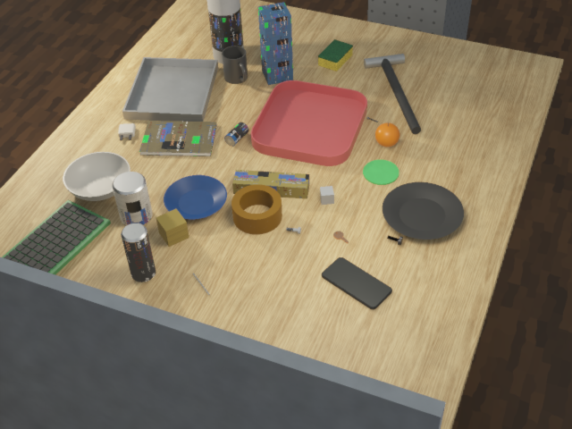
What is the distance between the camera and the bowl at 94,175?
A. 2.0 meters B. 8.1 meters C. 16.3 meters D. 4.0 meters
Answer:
A
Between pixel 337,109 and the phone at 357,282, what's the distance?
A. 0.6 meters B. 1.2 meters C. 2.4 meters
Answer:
A
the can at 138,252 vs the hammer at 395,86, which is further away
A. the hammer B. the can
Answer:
A
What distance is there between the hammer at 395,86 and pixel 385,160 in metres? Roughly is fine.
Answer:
0.3 meters
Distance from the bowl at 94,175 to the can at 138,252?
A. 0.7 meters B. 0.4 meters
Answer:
B
